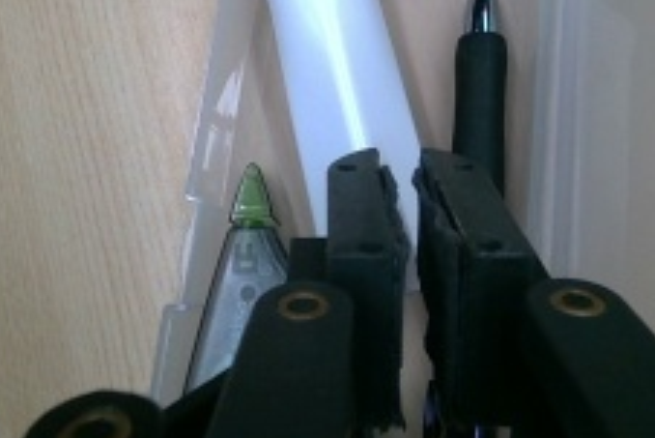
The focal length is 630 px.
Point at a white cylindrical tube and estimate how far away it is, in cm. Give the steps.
Location: (349, 105)
Edges: (285, 76), (393, 54)
Apparent size = √((393 − 285)² + (76 − 54)²) = 110 px
Physical size ≈ 2.2 cm
Distance = focal length × physical size ÷ apparent size = 630 × 2.2 ÷ 110 = 12.6 cm
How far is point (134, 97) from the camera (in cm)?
15.7
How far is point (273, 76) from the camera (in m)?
0.155
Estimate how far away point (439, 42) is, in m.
0.152
